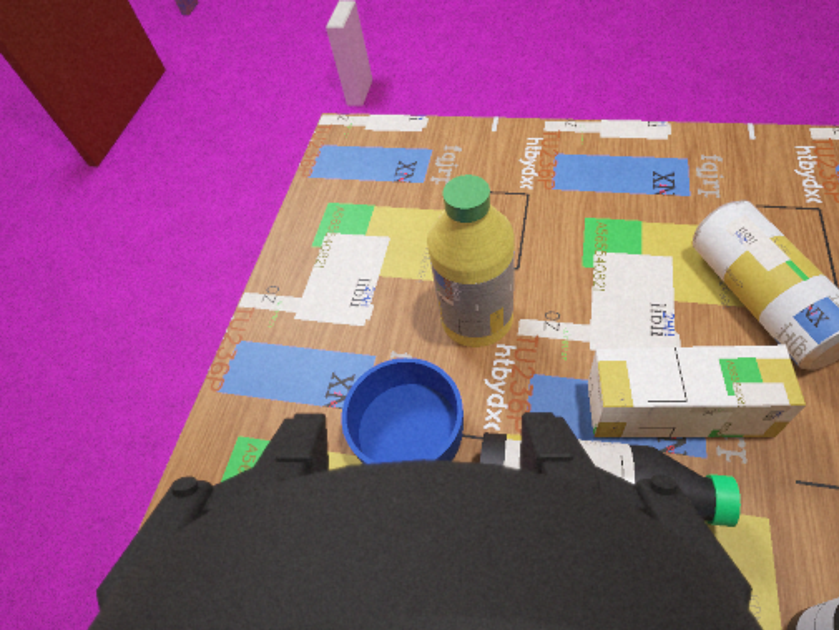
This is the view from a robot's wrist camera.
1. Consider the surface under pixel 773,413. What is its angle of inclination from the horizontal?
89°
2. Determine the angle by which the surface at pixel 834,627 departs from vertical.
1°
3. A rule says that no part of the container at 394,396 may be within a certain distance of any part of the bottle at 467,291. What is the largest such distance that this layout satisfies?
4.1 centimeters
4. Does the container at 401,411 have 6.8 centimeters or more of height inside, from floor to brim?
no
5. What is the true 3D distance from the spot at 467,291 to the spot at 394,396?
10.5 centimeters
